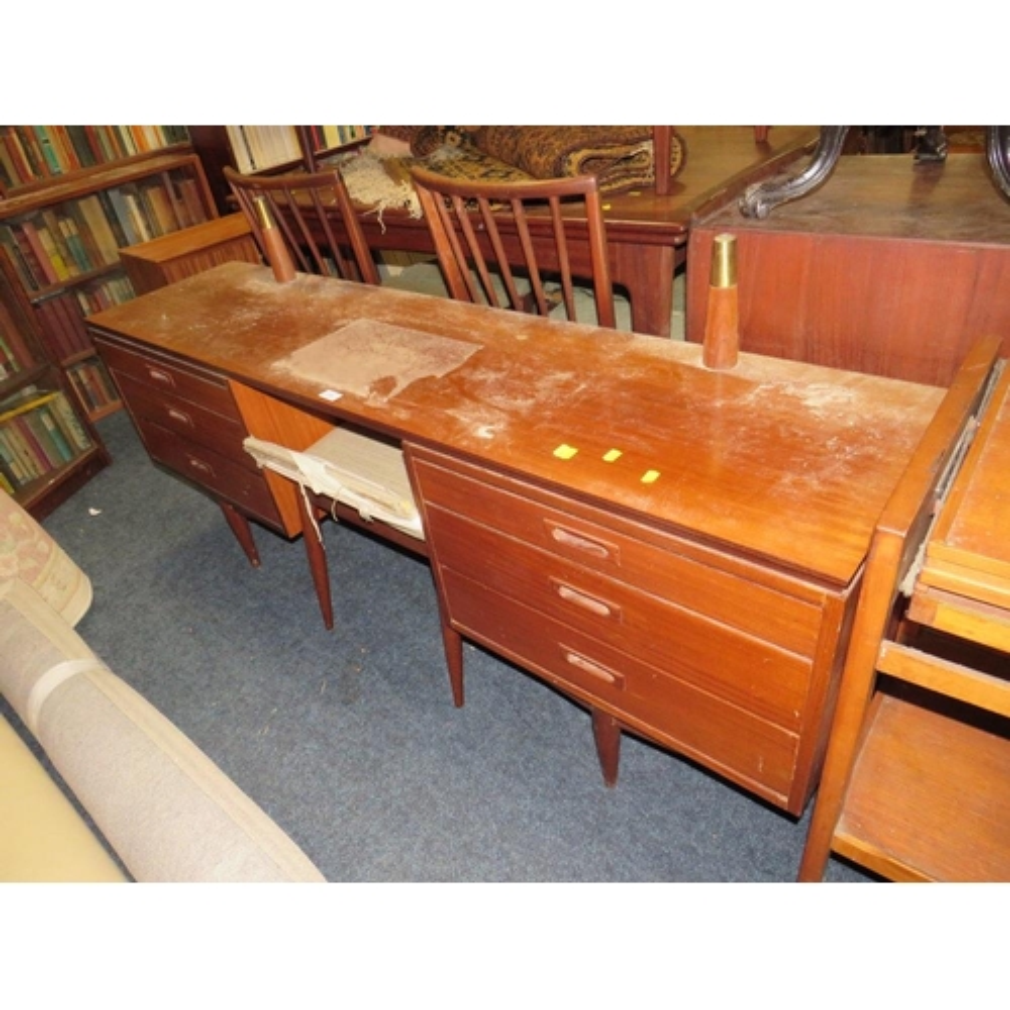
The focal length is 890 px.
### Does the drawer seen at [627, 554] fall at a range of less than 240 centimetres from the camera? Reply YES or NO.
YES.

